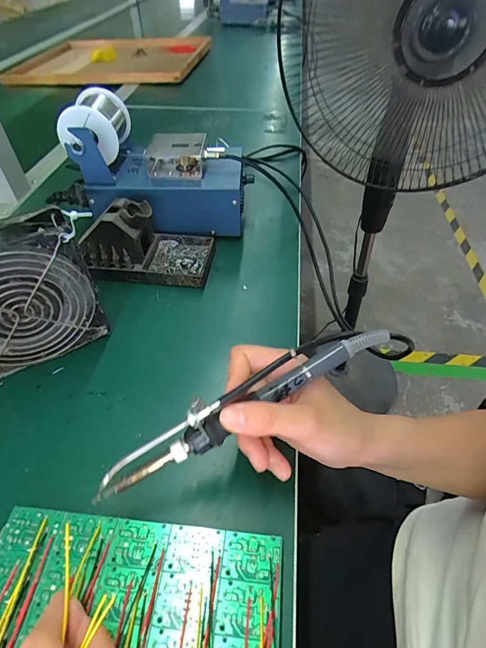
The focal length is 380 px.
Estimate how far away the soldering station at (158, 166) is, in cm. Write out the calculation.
Opposite edges: (58, 138), (242, 174)
Actual size across the view ≈ 22.6 cm
Size in the image = √((242 - 58)² + (174 - 138)²) = 187 px
Distance = focal length · actual size / size in the image = 380 · 22.6 / 187 = 45.9 cm
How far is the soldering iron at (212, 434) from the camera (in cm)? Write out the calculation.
Opposite edges: (99, 486), (409, 337)
Actual size across the view ≈ 22.0 cm
Size in the image = √((409 - 99)² + (486 - 337)²) = 344 px
Distance = focal length · actual size / size in the image = 380 · 22.0 / 344 = 24.3 cm
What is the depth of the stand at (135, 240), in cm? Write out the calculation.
Opposite edges: (80, 240), (214, 254)
Actual size across the view ≈ 14.9 cm
Size in the image = √((214 - 80)² + (254 - 240)²) = 135 px
Distance = focal length · actual size / size in the image = 380 · 14.9 / 135 = 41.9 cm
